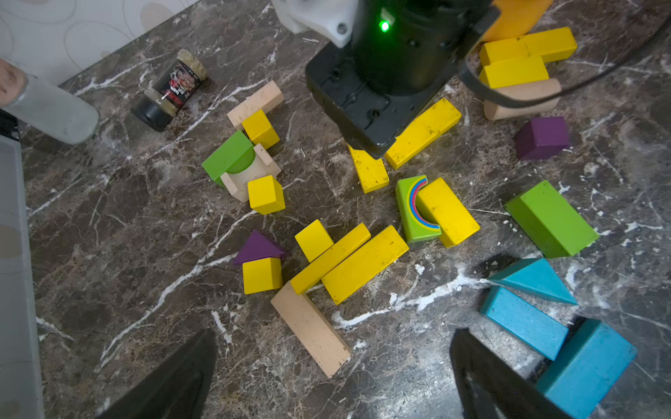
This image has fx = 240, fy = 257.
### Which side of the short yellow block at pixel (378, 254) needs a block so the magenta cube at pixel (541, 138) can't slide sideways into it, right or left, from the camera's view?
Right

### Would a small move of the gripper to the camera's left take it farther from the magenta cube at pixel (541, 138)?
Yes

